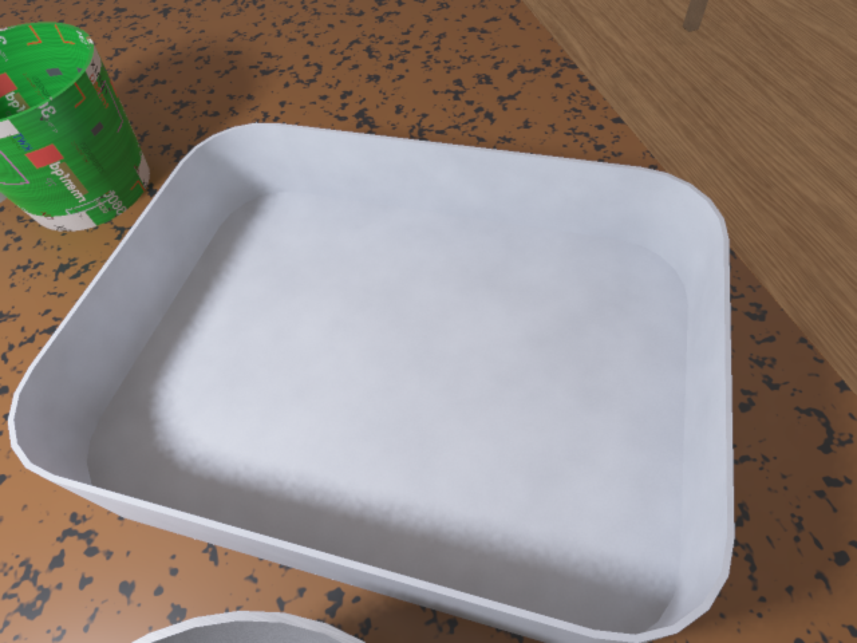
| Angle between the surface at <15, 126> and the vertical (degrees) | 4 |
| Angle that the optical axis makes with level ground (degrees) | 56 |
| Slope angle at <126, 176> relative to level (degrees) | 82 |
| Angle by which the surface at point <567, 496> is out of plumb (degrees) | 90 |
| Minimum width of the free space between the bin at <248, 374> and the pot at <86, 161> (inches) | 2.6 |
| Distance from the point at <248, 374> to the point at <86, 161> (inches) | 7.1 |
